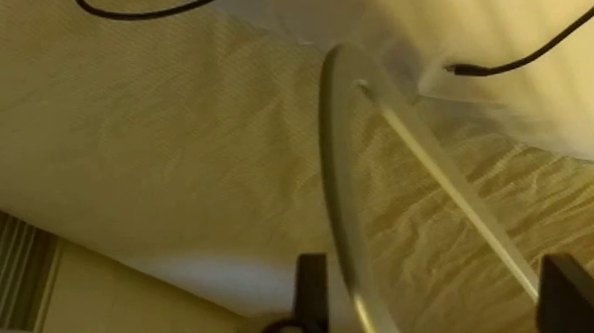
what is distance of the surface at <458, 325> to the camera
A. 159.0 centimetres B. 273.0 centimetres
A
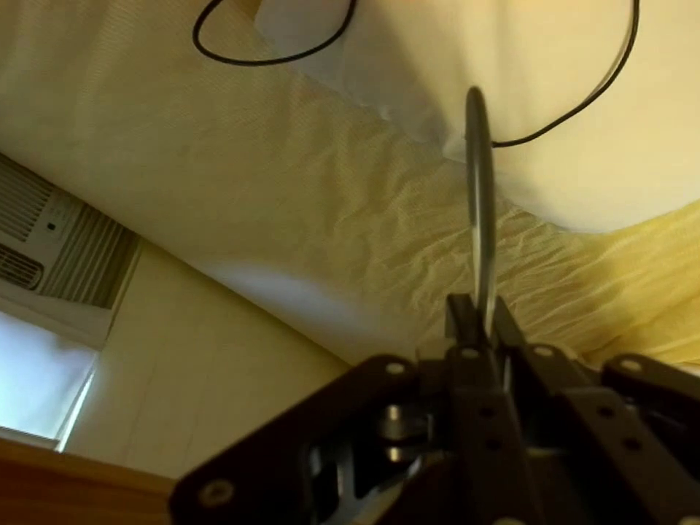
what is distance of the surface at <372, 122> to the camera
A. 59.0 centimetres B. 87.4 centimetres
B
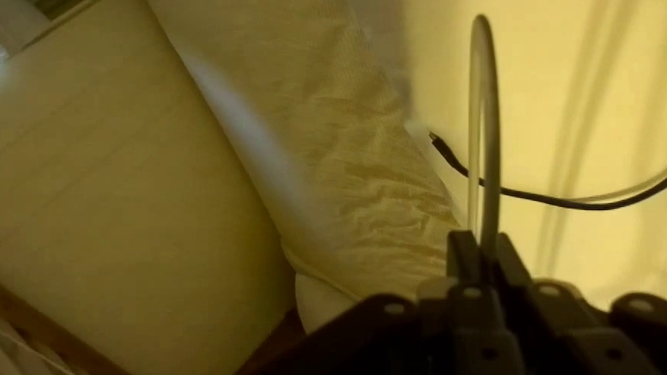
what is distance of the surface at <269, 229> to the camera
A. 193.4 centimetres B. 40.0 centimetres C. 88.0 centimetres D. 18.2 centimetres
A
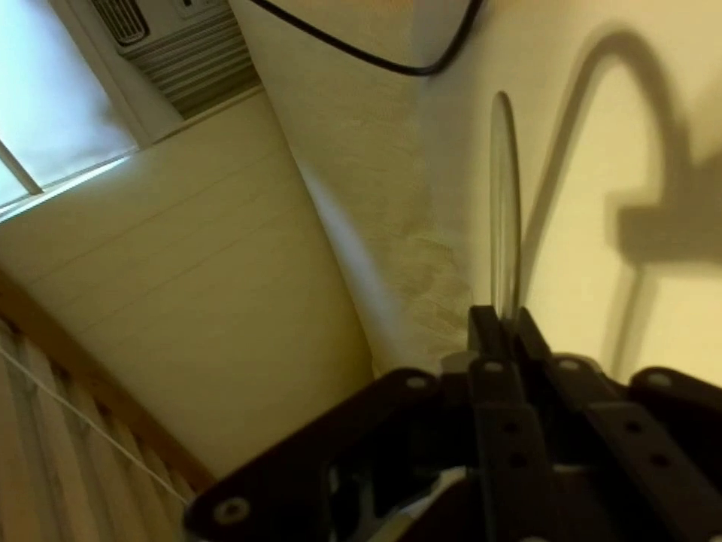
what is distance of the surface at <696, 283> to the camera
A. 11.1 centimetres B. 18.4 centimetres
B
